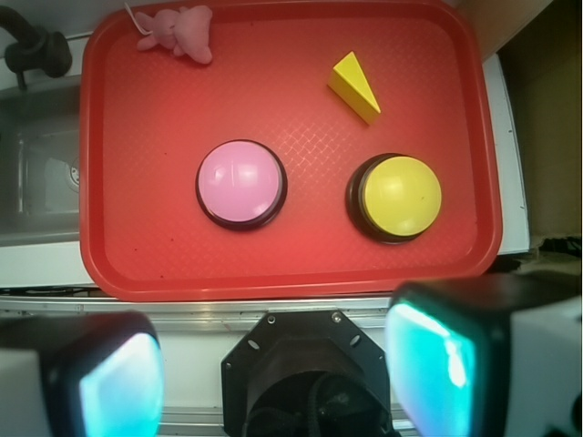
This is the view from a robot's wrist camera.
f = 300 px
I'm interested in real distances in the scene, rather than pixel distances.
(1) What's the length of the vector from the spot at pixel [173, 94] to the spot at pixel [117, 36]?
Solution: 10cm
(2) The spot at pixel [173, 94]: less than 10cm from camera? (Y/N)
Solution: N
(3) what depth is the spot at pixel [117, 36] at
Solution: 31cm
